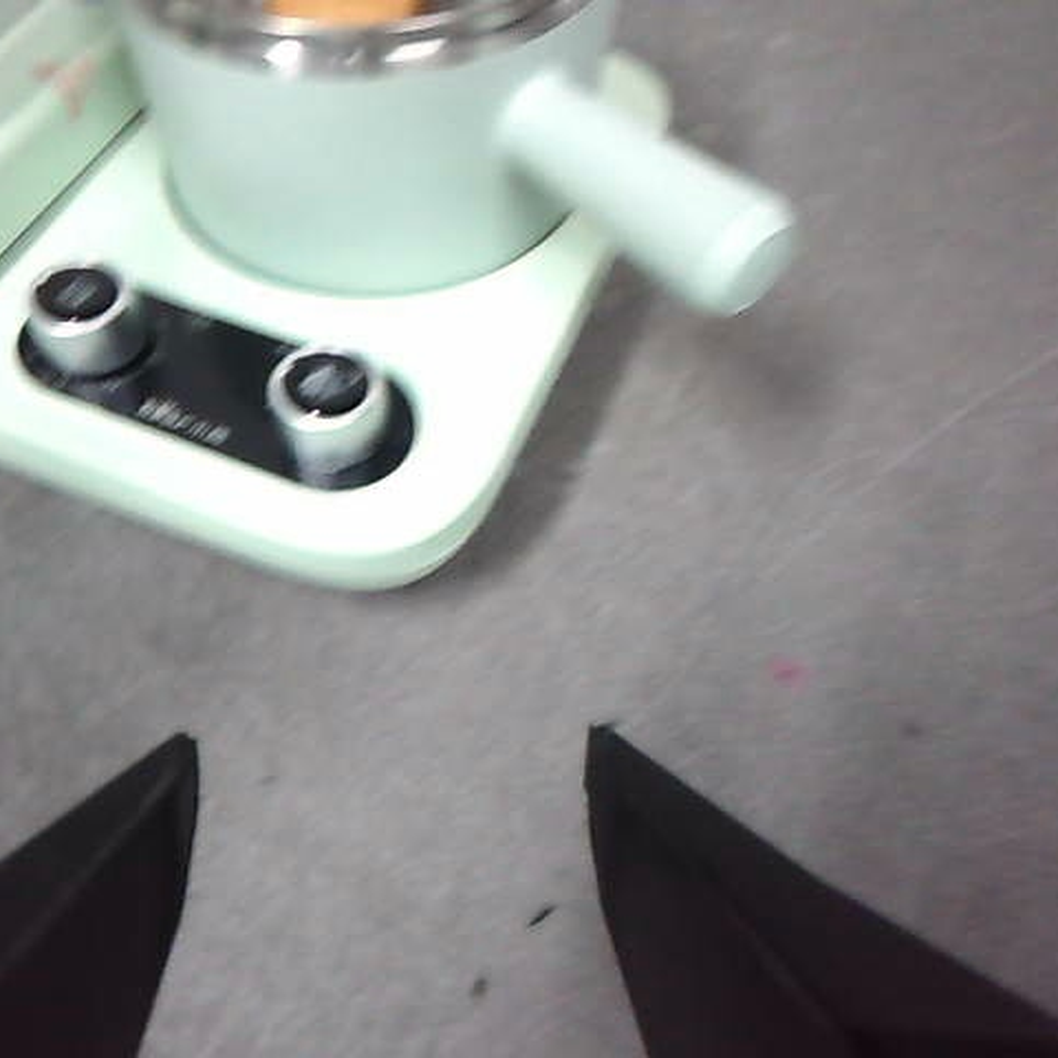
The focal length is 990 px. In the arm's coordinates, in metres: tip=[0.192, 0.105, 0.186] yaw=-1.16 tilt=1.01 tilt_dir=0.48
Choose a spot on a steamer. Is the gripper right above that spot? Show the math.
Steamer: at (349, 179)
Spot straight below the gripper: (451, 1024)
Error right in the image ≈ -0.018 m
Error up in the image ≈ 0.201 m
Image right, in the arm's axes = (cos(yaw), sin(yaw)) = (cos(-1.16), sin(-1.16)) = (0.399, -0.917)
Image up, in the arm's axes = (-sin(yaw), cos(yaw)) = (0.917, 0.399)
Move = error right × image right + error up × image up = -0.018 × (0.399, -0.917) + 0.201 × (0.917, 0.399) = (0.177, 0.097) m
Target = tip + move = (0.192, 0.105) + (0.177, 0.097) = (0.369, 0.202) m
Distance to move = √(0.177² + 0.097²) = 0.202 m
Lined up (within 0.02 m)? 0.202 ≥ 0.02, so no
